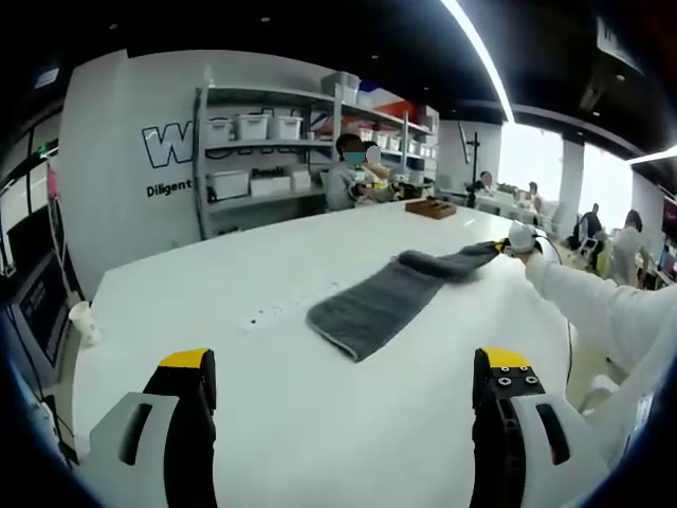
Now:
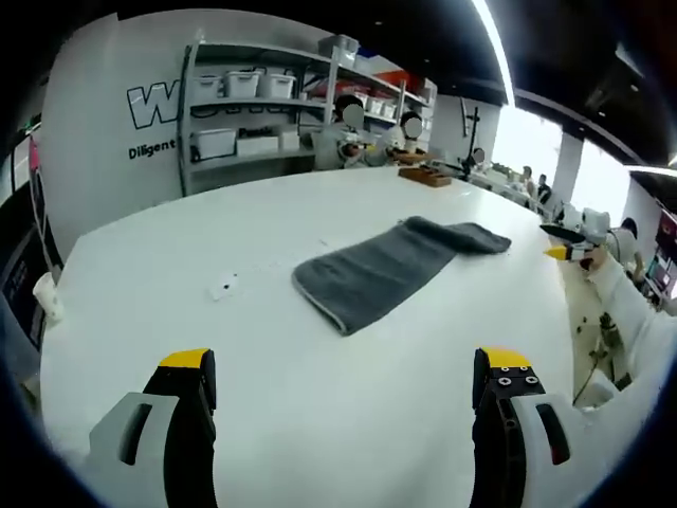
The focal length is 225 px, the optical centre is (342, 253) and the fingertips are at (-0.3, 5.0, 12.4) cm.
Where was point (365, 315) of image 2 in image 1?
[373, 344]
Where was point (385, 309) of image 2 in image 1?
[387, 337]
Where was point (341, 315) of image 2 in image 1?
[352, 346]
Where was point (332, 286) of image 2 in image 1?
[341, 322]
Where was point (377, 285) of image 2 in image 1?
[379, 318]
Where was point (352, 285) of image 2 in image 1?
[358, 320]
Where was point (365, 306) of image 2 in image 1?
[372, 337]
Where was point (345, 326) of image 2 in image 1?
[356, 354]
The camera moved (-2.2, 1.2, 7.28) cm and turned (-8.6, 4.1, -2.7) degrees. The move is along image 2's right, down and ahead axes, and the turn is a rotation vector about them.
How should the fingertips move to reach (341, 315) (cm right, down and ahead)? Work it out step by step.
In image 1: (352, 346)
Lens distortion: small
With the camera's turn undone = (352, 346) rotated by (8.6, -4.1, 2.7) degrees = (332, 308)
Parallax in x = 332 - 341 = -9 px, too small to triangulate
Depth ~ 30.3 cm
Right of the camera ~ -0.2 cm
Down from the camera ~ 8.6 cm
Offset = (right, down, depth) - fingertips = (-0.2, 8.6, 30.3) - (-0.3, 5.0, 12.4) = (0.1, 3.6, 17.9) cm
Would the fingertips close on that exact spot? no
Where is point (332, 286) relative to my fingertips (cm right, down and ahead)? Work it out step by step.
In image 1: (341, 322)
Lens distortion: small
With the camera's turn undone = (341, 322) rotated by (8.6, -4.1, 2.7) degrees = (323, 286)
Parallax in x = 323 - 332 = -9 px, too small to triangulate
Depth ~ 35.3 cm
Right of the camera = (x - centre x) * depth / focal length = (332 - 342) * 35.3 / 225 = -1.6 cm
Down from the camera = (y - centre y) * depth / focal length = (286 - 253) * 35.3 / 225 = 5.2 cm
Offset = (right, down, depth) - fingertips = (-1.6, 5.2, 35.3) - (-0.3, 5.0, 12.4) = (-1.3, 0.2, 22.9) cm
Would the fingertips close on that exact spot? no
